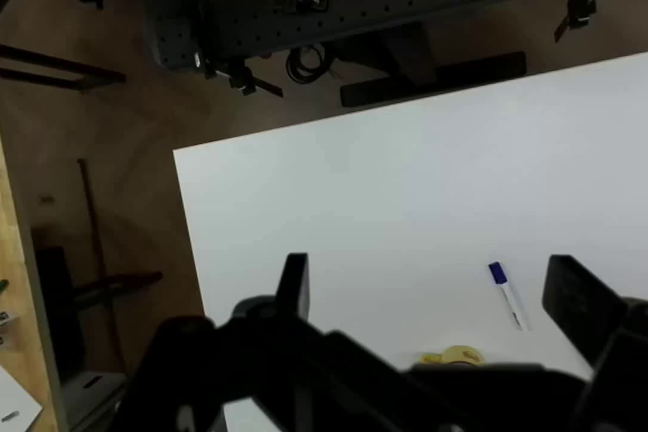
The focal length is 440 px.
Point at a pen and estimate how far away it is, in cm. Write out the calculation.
Location: (500, 278)
Opposite edges: (492, 263), (524, 330)
Apparent size = sqrt((524 - 492)**2 + (330 - 263)**2) = 74 px
True size ~ 13.2 cm
Depth = focal length * true size / apparent size = 440 * 13.2 / 74 = 78.5 cm
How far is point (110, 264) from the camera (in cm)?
204.3
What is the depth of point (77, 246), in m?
2.078
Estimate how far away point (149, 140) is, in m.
1.908
